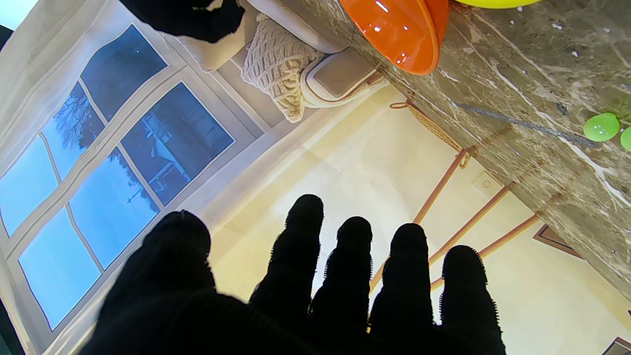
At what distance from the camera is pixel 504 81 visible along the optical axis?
254 mm

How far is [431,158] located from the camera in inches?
19.55

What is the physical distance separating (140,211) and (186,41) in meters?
0.413

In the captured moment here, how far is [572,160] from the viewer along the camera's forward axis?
10.24 inches

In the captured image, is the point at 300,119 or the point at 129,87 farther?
the point at 129,87

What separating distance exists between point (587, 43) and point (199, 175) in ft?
1.916

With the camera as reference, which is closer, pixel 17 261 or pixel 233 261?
pixel 233 261

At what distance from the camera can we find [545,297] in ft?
1.378

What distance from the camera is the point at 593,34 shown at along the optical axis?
15.5 centimetres

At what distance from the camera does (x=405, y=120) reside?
1.716 feet

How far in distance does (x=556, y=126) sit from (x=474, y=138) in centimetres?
17.2

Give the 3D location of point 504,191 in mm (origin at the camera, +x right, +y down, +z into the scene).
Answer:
(319, 17, 462)

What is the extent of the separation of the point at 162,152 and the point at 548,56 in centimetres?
65.4

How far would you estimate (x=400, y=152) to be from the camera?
20.01 inches

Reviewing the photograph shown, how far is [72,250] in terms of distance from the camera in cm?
61.1

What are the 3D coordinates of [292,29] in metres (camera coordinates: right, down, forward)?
(-0.060, -0.343, 0.606)

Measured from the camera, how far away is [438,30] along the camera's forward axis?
0.206m

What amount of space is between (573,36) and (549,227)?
39.3 cm

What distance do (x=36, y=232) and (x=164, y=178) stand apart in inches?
15.31

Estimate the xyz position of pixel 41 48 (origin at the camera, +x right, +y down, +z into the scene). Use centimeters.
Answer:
(-75.6, -36.3, 71.5)

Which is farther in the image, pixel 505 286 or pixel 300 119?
pixel 300 119

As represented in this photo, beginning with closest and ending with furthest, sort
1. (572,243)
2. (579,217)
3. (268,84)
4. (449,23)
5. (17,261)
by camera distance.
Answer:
(449,23), (579,217), (572,243), (268,84), (17,261)

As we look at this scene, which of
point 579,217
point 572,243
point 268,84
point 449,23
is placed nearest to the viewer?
point 449,23
